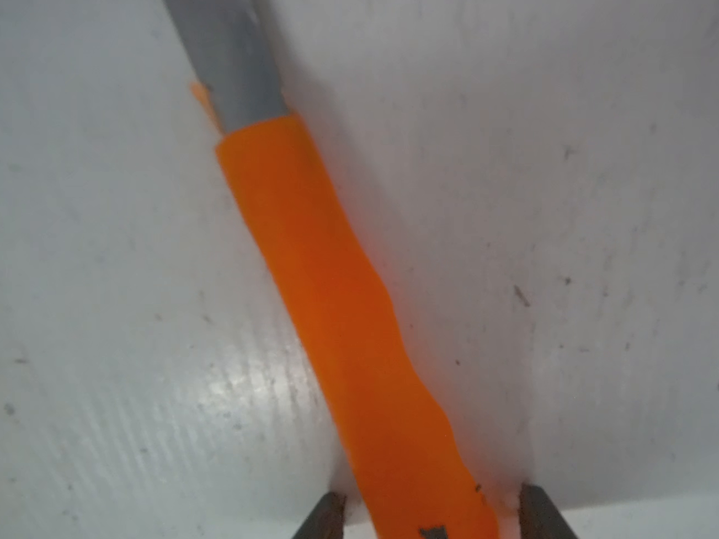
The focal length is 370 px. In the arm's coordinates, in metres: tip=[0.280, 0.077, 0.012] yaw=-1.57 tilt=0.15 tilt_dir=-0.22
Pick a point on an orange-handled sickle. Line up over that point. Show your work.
Orange-handled sickle: pixel (432, 515)
Where the gripper would land: (411, 504)
Gap right in the picture ≈ 0.004 m
Gap up in the picture ≈ 0.008 m (measured in the arm's xy plane; from this camera angle, the point appears below the landing spot)
Picture right, in the arm's axes = (cos(yaw), sin(yaw)) = (cos(-1.57), sin(-1.57)) = (0.001, -1.000)
Picture up, in the arm's axes = (-sin(yaw), cos(yaw)) = (1.000, 0.001)
Move = gap right × picture right + gap up × picture up = 0.004 × (0.001, -1.000) + 0.008 × (1.000, 0.001) = (0.008, -0.004) m
New position = tip + move = (0.280, 0.077) + (0.008, -0.004) = (0.288, 0.073) m
Distance to move = √(0.008² + (-0.004)²) = 0.009 m
Lined up before the move (within 0.02 m)? 0.009 < 0.02, so yes
